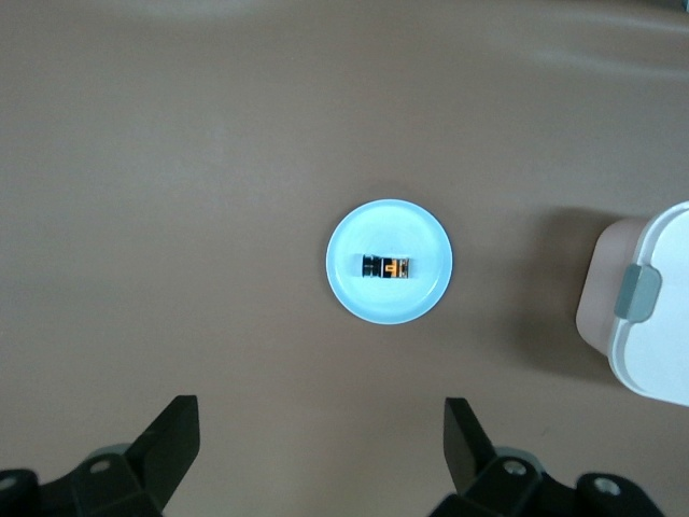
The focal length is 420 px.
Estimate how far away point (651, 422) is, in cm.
65.6
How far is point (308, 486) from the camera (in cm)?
68.4
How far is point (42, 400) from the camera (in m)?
0.676
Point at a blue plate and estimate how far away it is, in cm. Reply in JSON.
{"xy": [393, 228], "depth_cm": 62.4}
